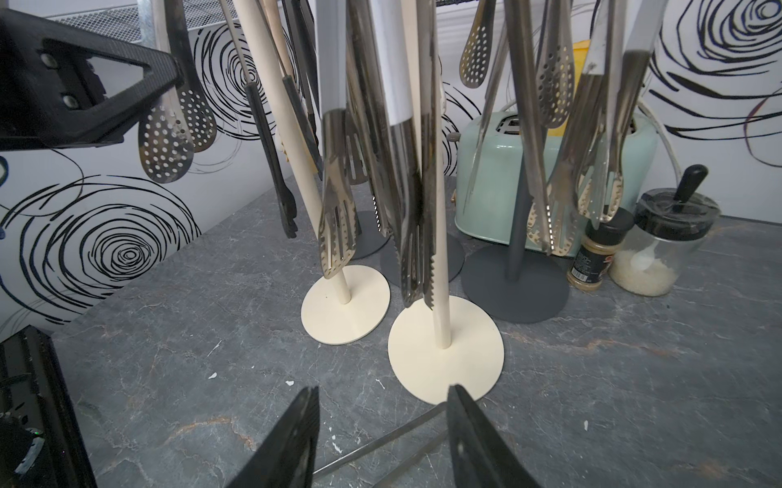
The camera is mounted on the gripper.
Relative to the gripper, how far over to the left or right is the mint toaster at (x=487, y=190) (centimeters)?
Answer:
Something like 14.7 cm right.
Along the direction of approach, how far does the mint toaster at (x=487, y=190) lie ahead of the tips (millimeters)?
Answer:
321 mm more.
